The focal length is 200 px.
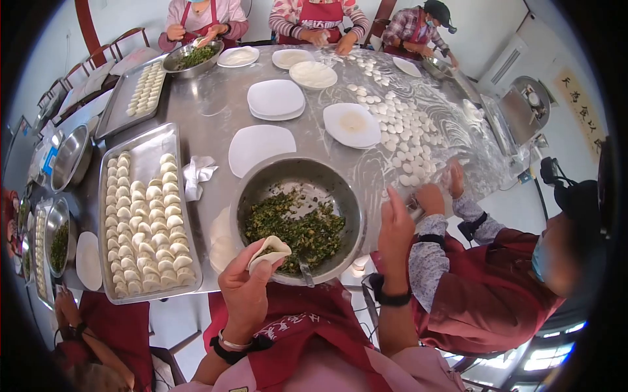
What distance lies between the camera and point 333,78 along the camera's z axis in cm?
67.2

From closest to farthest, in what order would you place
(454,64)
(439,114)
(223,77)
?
(223,77) < (439,114) < (454,64)

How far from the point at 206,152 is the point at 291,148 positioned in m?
0.256

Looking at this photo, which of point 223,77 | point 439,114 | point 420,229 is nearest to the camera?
point 420,229

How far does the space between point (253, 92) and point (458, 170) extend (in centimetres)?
71.2

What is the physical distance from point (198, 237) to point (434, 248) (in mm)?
574

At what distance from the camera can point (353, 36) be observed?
826 millimetres

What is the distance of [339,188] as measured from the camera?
0.488 meters

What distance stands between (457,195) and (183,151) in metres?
0.884

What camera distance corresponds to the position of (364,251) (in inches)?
19.11

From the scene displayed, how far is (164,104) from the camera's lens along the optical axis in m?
0.625

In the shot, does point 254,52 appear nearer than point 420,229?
No

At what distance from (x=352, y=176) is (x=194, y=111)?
0.578 meters

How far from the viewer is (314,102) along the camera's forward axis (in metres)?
0.669

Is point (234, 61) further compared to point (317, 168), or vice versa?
point (234, 61)

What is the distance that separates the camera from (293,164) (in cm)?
48.4

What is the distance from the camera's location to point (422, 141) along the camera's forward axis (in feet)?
2.294

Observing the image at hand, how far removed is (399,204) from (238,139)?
439 millimetres

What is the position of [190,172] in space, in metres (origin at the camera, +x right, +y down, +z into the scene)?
(-0.288, -0.039, 0.429)

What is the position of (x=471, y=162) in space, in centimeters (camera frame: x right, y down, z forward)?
(81.9, -13.1, 75.9)

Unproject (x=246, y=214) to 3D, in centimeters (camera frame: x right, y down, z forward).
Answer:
(-14.1, 6.0, 44.0)

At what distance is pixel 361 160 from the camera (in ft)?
1.936
